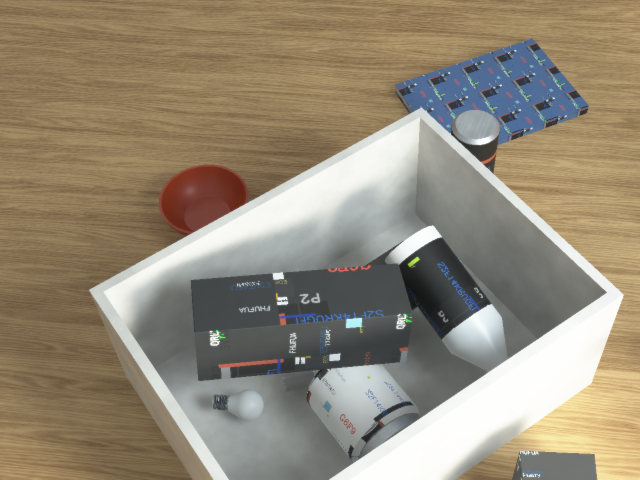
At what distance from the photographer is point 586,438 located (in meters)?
0.986

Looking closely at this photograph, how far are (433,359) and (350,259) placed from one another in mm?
162

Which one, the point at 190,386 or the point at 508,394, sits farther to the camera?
the point at 190,386

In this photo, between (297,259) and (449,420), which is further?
(297,259)

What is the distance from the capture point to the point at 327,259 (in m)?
1.119

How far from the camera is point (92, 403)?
40.87 inches

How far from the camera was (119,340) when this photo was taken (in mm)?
909

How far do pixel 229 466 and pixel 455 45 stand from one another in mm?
680

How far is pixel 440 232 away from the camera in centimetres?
113.3

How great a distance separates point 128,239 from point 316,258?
238 mm

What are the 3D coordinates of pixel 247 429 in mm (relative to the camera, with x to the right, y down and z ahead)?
(-76, 198, 1008)

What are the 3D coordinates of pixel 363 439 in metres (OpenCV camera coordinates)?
(0.041, 0.190, 0.919)

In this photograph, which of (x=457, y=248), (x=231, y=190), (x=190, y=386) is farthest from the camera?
(x=231, y=190)

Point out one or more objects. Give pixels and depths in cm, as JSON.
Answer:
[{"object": "bottle", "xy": [450, 299], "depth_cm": 95.8}, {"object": "bulb", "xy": [240, 404], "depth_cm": 99.2}]

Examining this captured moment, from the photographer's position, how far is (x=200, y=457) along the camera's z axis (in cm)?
81.1

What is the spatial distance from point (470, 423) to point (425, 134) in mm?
327

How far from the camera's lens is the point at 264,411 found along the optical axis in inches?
40.12

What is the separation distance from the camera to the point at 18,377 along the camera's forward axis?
41.81 inches
